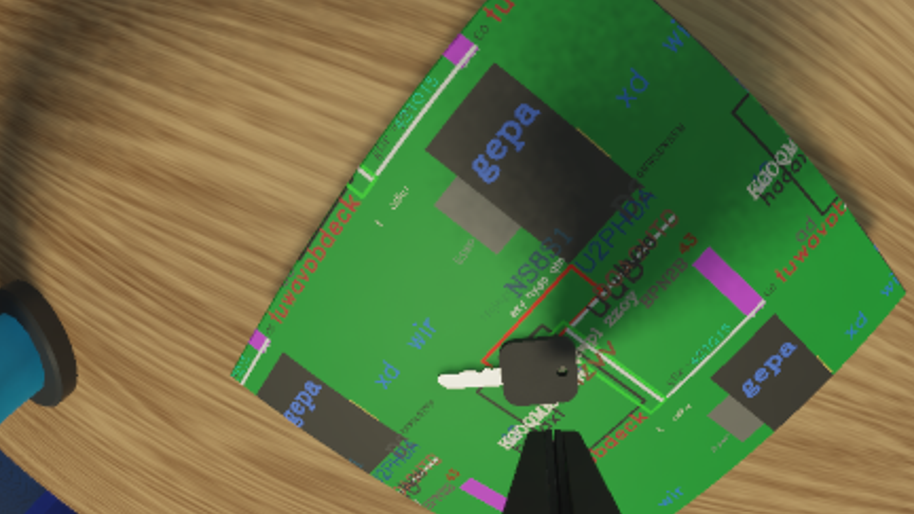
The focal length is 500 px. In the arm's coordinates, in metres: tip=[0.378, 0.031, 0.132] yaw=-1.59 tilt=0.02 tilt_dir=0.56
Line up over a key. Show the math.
Key: at (525, 371)
Going straight down, the gripper lands at: (548, 379)
Error right in the picture ≈ -0.008 m
Error up in the picture ≈ 0.004 m
Picture right, in the arm's axes = (cos(yaw), sin(yaw)) = (cos(-1.59), sin(-1.59)) = (-0.019, -1.000)
Picture up, in the arm's axes = (-sin(yaw), cos(yaw)) = (1.000, -0.019)
Move = error right × picture right + error up × picture up = -0.008 × (-0.019, -1.000) + 0.004 × (1.000, -0.019) = (0.004, 0.008) m
Goal = tip + move = (0.378, 0.031) + (0.004, 0.008) = (0.382, 0.039) m
Distance to move = √(0.004² + 0.008²) = 0.009 m
Lined up to begin with (within 0.02 m)? 0.009 < 0.02, so yes
